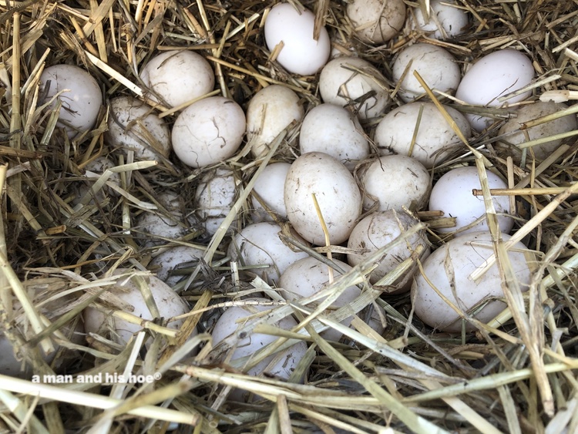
Q: I need the length of the egg shell seen at [460, 284]. Answer in a sentence.
A: The longest measurement of the egg shell seen at [460, 284] is around 6.3 centimeters.
Q: Am I right that the egg shell seen at [460, 284] is wider than 10 centimeters?
A: No
Q: Depth reading at the egg shell seen at [460, 284]? Answer in a sentence.
A: The range from the camera to the egg shell seen at [460, 284] is 39.6 centimeters.
